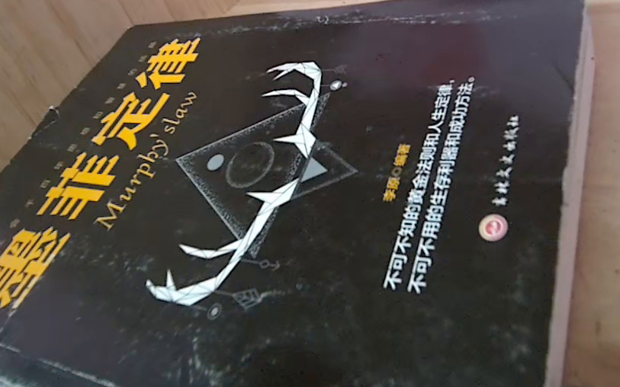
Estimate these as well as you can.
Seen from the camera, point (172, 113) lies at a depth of 7.7 in.
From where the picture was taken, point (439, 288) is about 4.3 in away.
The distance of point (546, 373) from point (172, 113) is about 5.9 in.
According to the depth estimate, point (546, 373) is 3.5 in from the camera.
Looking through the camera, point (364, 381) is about 4.1 in away.
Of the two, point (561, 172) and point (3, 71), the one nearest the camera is point (561, 172).
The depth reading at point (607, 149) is 5.5 in.
